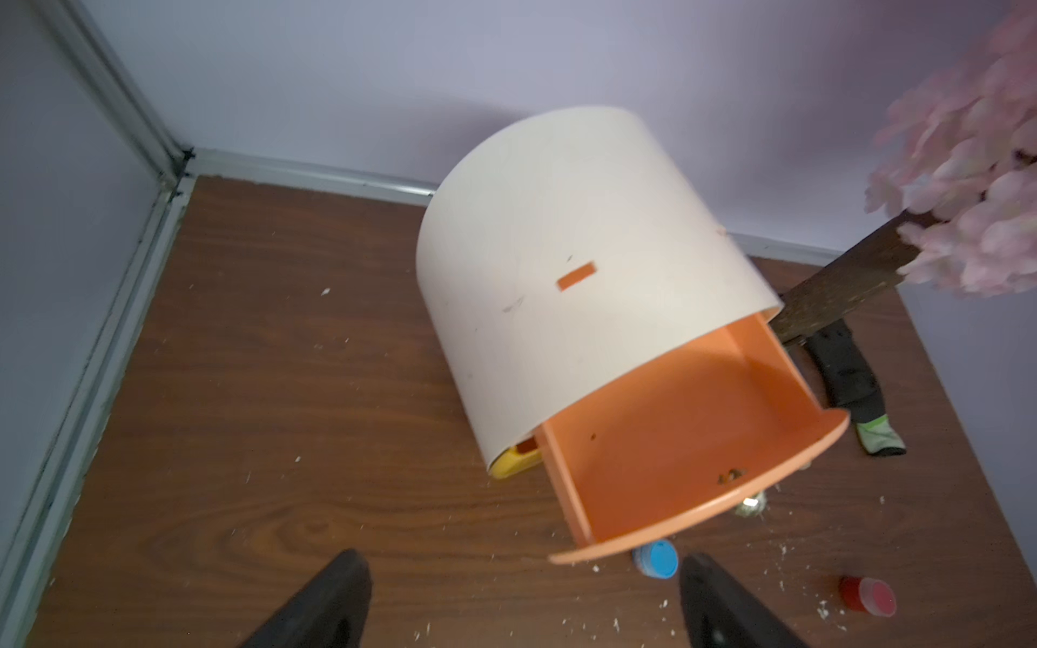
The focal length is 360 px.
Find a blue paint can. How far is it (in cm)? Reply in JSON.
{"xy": [657, 561], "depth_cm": 35.7}
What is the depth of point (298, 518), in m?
0.332
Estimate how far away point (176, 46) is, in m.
0.359
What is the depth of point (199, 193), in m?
0.434
